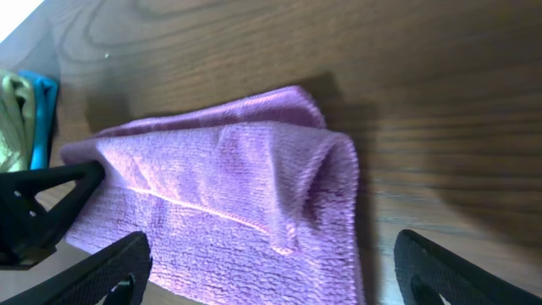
Prompt: Could you estimate how far the purple cloth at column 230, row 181 is from the fingertips of the gripper (inches)?
Response: 2.7

